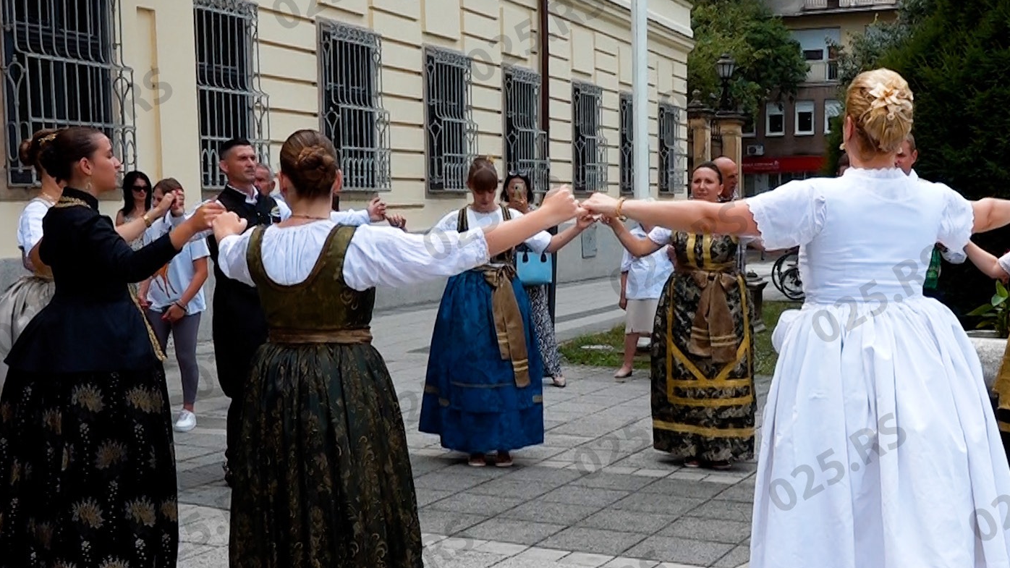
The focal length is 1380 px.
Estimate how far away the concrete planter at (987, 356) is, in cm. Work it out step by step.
Opposite edges: (968, 331), (989, 389)
Physical size ≈ 32.5 cm
Size in the image = √((989 − 968)² + (389 − 331)²) = 62 px
Distance = focal length × physical size ÷ size in the image = 1380 × 32.5 ÷ 62 = 723.4 cm
